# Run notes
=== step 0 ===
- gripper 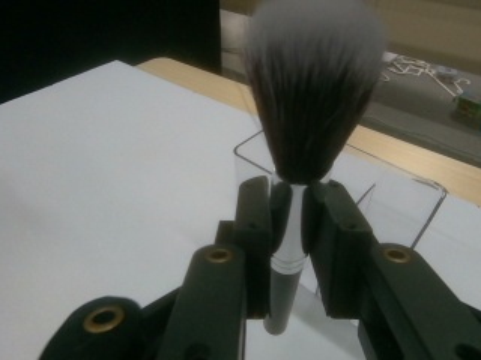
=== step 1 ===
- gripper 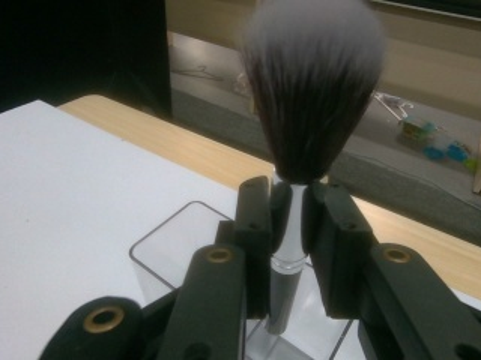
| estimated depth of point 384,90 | 60 inches |
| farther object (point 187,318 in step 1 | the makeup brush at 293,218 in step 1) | the makeup brush at 293,218 in step 1 |
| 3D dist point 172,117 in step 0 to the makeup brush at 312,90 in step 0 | 16 inches |
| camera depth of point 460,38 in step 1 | 48 inches |
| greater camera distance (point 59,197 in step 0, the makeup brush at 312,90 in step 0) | point 59,197 in step 0 |
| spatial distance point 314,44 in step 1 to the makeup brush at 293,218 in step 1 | 2 inches |
